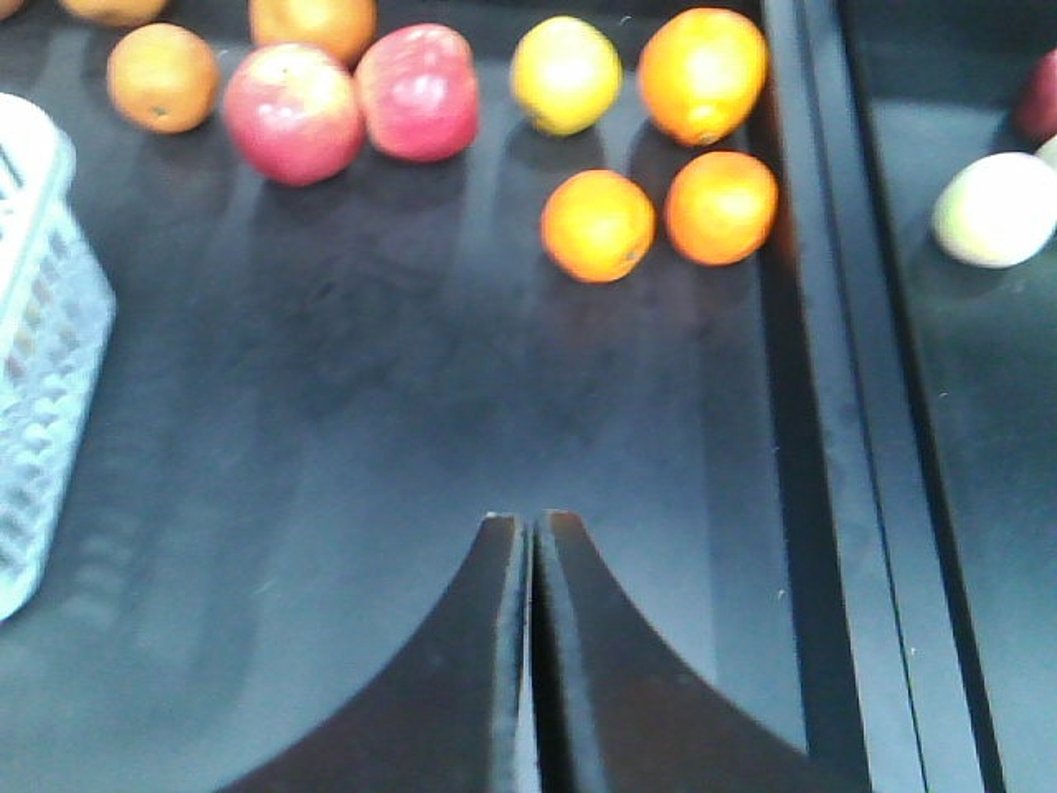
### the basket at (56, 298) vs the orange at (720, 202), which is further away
I'd go with the orange.

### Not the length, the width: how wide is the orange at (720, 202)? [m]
Close to 0.073 meters.

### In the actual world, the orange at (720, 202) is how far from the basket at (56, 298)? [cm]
They're about 40.5 centimeters apart.

